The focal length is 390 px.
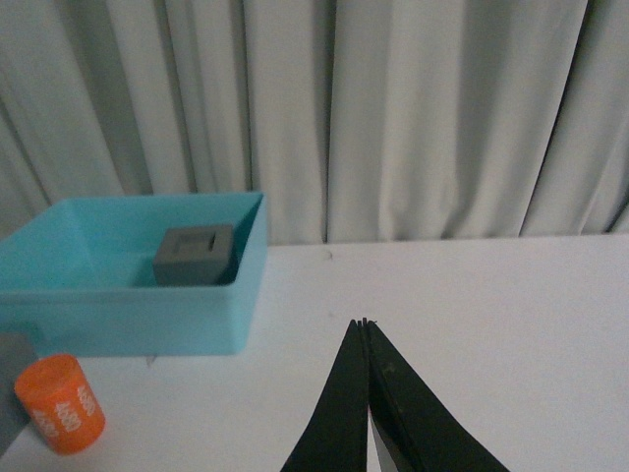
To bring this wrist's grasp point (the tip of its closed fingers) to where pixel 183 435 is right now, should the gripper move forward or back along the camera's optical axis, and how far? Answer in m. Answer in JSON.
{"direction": "forward", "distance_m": 0.269}

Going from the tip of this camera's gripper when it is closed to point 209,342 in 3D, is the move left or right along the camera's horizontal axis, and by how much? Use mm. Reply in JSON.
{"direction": "left", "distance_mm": 127}

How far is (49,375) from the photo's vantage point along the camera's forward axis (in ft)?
1.101

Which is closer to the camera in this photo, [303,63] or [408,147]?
[303,63]

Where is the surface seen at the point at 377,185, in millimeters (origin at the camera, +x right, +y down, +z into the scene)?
(95, -84, 593)

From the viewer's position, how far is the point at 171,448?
357mm

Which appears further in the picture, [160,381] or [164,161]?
[164,161]

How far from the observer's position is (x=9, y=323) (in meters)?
0.425

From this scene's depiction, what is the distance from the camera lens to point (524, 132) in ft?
1.798

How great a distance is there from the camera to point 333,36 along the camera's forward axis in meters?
0.501

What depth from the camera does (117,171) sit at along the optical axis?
605 millimetres

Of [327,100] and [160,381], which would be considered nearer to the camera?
[160,381]

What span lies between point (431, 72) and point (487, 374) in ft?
1.254

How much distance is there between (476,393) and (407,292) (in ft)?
0.572

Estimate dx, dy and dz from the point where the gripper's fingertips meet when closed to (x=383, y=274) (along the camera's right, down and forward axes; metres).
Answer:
(0.094, 0.028, 0.483)

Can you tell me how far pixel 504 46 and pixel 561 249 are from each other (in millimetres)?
336

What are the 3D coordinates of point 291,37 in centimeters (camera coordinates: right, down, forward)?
(-3.0, -25.4, 48.7)

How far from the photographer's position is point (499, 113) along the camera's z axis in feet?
1.750

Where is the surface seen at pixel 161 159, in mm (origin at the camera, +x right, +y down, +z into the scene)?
(-224, -118, 569)

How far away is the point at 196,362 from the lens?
0.448m

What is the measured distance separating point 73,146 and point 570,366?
0.702 m

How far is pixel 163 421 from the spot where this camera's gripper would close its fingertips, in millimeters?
359

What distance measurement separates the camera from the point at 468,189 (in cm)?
61.7

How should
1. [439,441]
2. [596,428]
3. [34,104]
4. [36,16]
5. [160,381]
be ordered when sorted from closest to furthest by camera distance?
[439,441]
[596,428]
[160,381]
[36,16]
[34,104]

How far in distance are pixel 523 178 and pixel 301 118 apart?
347 millimetres

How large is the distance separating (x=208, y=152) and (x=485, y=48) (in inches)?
15.65

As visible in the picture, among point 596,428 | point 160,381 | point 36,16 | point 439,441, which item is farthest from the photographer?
point 36,16
